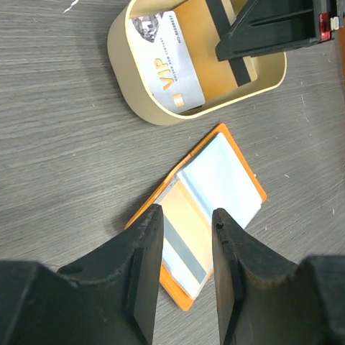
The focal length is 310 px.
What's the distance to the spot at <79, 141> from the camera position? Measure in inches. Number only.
9.4
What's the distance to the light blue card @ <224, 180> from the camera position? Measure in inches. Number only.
12.1
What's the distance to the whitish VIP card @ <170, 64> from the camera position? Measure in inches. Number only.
10.9
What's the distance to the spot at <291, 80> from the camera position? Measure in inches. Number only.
15.9
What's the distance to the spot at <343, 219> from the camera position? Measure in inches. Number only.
18.1
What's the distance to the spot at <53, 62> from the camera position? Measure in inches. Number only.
9.2
